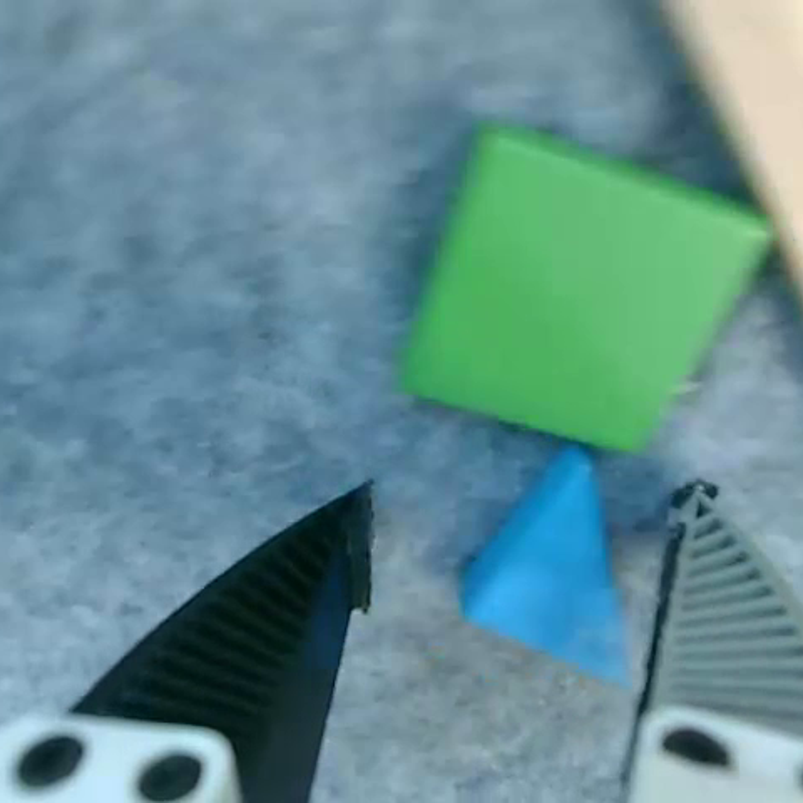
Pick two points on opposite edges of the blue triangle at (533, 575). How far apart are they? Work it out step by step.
True size ≈ 2.4 cm
Endpoints: (462, 588), (610, 562)
Apparent size = √((610 − 462)² + (588 − 562)²) = 150 px
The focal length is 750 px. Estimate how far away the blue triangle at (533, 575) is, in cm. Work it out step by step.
Distance = focal length × true size / apparent size = 750 × 2.4 / 150 = 12.0 cm
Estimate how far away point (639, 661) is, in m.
0.136
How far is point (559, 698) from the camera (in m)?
0.143
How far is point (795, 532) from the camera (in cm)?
12.1
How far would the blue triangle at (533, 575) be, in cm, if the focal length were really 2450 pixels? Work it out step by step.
Distance = focal length × true size / apparent size = 2450 × 2.4 / 150 = 39.2 cm
